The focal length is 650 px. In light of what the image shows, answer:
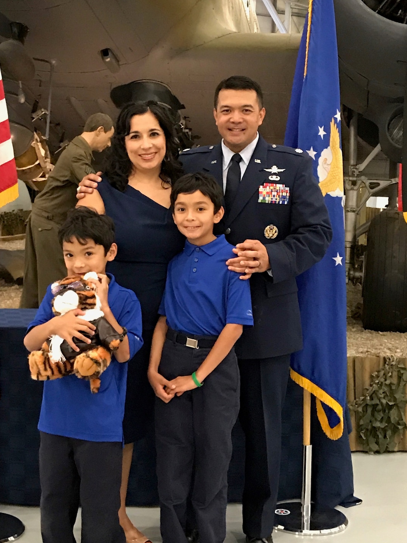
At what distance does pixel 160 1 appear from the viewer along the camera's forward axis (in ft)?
15.5

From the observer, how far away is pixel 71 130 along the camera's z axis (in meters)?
6.10

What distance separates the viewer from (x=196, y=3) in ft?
16.8

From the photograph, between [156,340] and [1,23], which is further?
[1,23]

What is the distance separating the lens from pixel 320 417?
270 cm

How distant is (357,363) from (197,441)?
1.64 metres

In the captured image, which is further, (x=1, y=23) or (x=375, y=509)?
(x=1, y=23)

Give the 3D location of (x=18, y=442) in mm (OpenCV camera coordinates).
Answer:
(-771, 710, 2687)

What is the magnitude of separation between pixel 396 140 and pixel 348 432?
2.41 metres

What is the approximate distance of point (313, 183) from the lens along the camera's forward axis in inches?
89.8

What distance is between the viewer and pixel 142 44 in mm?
4932

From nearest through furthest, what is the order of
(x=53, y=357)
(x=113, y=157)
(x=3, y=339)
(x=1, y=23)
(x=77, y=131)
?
(x=53, y=357), (x=113, y=157), (x=3, y=339), (x=1, y=23), (x=77, y=131)

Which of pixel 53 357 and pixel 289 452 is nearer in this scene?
pixel 53 357

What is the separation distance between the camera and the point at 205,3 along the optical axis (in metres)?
5.25

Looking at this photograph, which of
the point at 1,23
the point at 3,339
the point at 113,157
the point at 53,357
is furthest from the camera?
the point at 1,23

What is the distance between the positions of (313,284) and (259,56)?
10.6ft

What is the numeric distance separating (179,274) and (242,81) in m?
0.68

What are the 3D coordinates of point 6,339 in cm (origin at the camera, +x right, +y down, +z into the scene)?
(-81, 28, 264)

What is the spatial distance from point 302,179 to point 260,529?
1242mm

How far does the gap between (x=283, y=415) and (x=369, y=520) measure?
54 cm

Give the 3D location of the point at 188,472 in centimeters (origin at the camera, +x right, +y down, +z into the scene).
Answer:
(-5, 64, 210)

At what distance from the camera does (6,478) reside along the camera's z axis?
107 inches

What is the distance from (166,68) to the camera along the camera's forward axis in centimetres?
524
